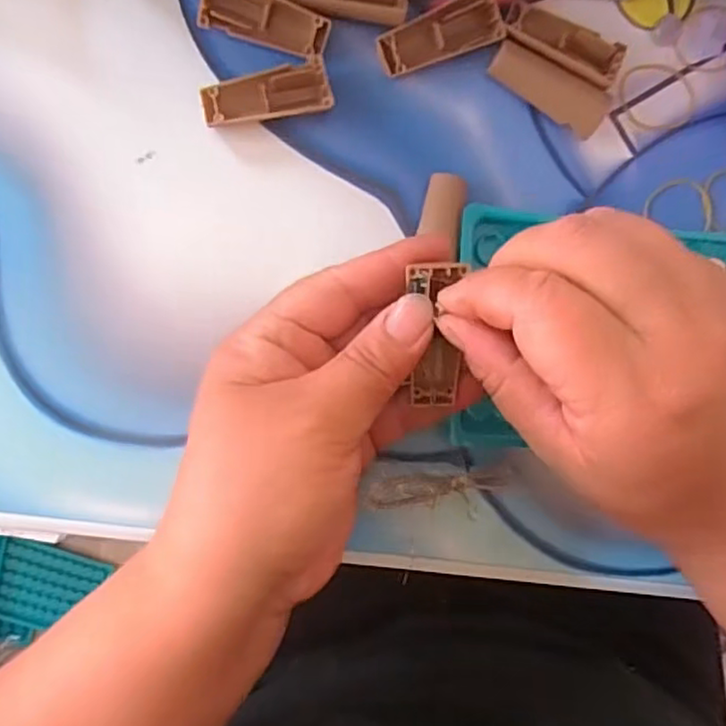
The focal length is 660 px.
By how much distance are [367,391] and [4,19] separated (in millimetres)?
203

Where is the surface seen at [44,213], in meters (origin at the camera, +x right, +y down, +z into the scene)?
(-0.124, -0.058, 0.249)

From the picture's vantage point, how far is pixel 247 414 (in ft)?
0.654

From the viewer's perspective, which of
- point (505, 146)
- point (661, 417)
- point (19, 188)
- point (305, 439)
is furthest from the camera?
point (505, 146)

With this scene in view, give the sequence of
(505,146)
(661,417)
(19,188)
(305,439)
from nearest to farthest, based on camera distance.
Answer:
(661,417) → (305,439) → (19,188) → (505,146)

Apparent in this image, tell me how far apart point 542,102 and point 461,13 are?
0.047 meters

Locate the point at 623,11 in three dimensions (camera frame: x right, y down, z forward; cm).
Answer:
(10.9, -14.8, 28.3)

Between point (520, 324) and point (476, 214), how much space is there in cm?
9.2

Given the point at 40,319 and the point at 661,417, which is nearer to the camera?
the point at 661,417

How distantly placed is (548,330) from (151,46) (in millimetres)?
193

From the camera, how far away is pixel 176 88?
256 mm

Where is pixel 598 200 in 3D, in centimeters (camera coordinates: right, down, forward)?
(9.8, -6.8, 27.9)

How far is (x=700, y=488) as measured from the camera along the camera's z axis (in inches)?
7.15

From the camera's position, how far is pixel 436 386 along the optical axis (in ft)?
0.760

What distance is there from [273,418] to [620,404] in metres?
0.097

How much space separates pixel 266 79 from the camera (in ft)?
0.839

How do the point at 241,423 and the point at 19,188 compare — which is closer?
the point at 241,423

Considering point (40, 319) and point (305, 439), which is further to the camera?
point (40, 319)

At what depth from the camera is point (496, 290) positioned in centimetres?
19.1

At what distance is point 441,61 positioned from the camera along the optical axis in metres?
0.266

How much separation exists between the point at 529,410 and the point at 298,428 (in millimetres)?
72

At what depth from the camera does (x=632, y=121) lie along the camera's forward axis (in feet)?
0.925

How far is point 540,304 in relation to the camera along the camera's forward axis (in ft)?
0.590
